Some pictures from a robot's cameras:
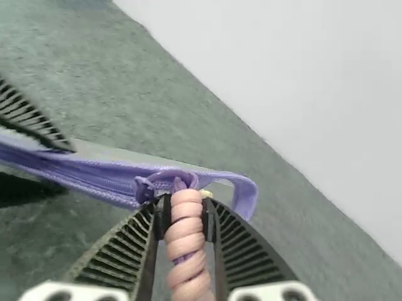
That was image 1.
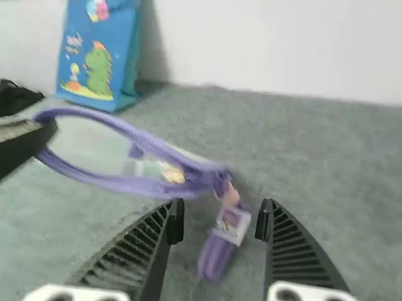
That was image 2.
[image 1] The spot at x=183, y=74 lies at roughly 22 inches from the camera.
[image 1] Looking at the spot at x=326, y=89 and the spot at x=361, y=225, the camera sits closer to the spot at x=326, y=89.
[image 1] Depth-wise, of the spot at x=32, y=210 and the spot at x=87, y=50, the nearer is the spot at x=32, y=210.
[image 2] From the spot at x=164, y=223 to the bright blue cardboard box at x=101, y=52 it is 21 inches.
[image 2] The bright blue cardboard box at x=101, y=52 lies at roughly 22 inches from the camera.
